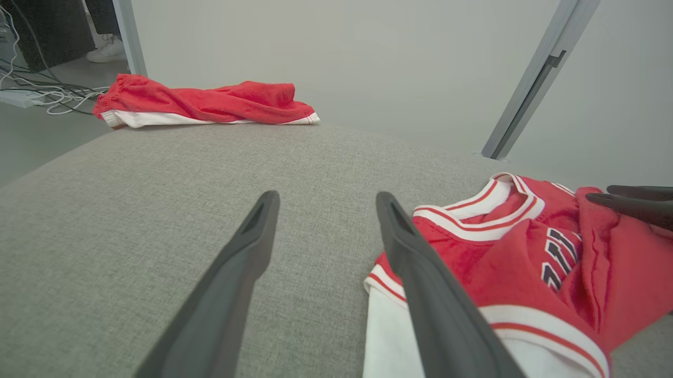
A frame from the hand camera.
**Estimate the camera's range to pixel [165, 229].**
0.192 meters

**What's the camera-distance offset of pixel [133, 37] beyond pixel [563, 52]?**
0.216 meters

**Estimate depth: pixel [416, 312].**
0.067 meters

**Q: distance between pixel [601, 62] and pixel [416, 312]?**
0.739 meters

